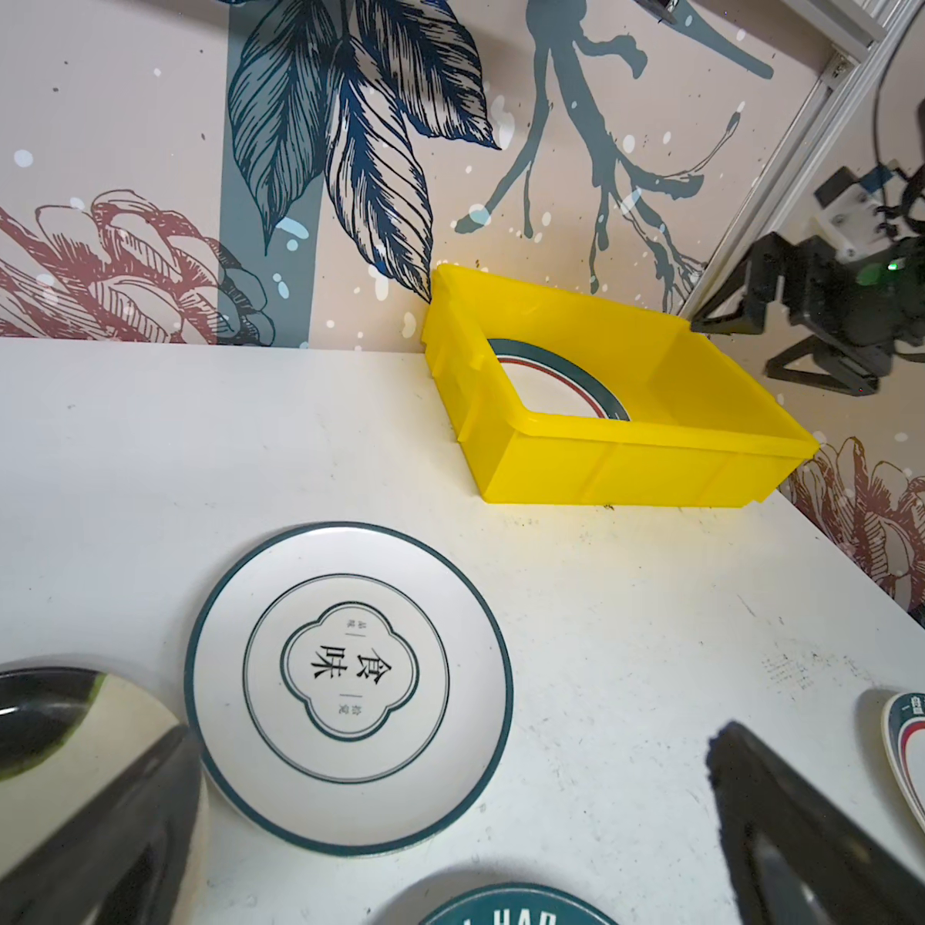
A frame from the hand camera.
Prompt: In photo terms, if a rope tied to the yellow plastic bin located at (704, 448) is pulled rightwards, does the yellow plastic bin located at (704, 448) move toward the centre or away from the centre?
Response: Away from the centre.

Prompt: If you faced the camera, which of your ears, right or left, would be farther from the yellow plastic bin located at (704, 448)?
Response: Right.

